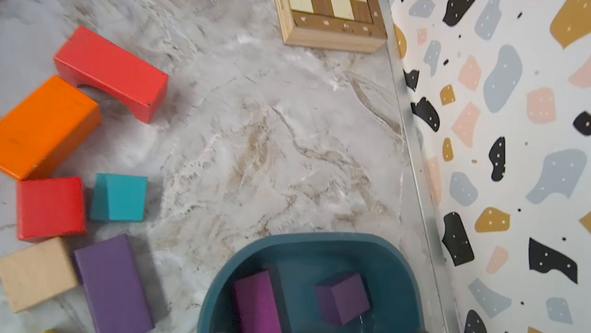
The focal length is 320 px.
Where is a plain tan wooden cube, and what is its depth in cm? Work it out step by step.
Location: (36, 273)
Endpoints: (27, 248), (47, 299)
Apparent size = sqrt((47 - 27)^2 + (299 - 248)^2) = 55 px
True size ≈ 2.9 cm
Depth = focal length * true size / apparent size = 320 * 2.9 / 55 = 16.9 cm
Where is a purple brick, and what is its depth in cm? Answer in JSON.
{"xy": [105, 261], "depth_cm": 19.8}
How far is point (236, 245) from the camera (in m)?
0.252
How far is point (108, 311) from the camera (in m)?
0.193
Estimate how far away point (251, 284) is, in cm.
23.4
